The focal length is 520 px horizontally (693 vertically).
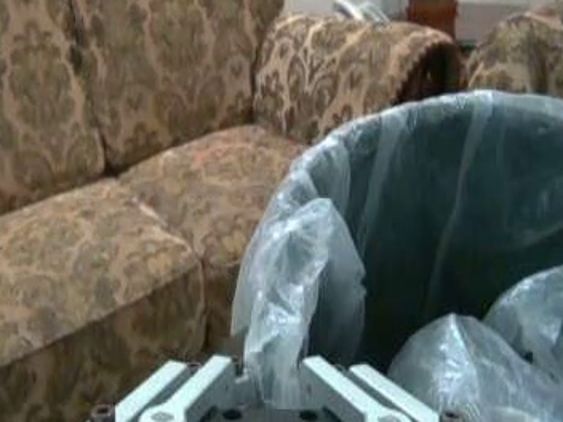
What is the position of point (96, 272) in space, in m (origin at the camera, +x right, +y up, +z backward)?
(-0.396, -0.098, -1.082)

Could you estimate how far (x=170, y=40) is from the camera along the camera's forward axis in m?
1.64

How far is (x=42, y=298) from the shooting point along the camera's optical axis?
3.372 feet

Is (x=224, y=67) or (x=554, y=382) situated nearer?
(x=554, y=382)

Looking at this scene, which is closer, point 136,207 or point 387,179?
point 387,179

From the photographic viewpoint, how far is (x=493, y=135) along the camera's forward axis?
0.925 feet

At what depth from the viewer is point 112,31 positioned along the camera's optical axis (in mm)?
1557

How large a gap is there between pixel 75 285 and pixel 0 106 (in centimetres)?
61.6

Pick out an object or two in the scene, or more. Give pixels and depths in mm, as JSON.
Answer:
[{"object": "liner", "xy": [296, 267], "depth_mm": 217}]

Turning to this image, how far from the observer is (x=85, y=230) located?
4.079 feet

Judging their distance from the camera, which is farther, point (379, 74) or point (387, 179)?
point (379, 74)

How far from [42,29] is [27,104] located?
17.4 centimetres

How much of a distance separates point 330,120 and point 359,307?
130.0 centimetres

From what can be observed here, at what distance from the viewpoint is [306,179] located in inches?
9.95

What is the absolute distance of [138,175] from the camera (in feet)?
5.16

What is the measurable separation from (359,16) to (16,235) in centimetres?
150.4

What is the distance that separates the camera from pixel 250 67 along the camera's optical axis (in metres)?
1.82

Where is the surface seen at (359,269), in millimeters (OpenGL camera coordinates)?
(37, -21, -260)
